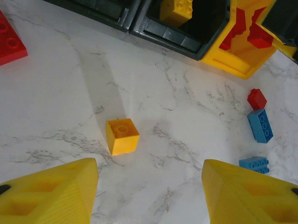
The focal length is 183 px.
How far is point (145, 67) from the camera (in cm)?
26.4
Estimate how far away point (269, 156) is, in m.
0.407
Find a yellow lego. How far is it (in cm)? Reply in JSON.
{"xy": [122, 135], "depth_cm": 20.8}
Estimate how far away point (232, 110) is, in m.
0.354
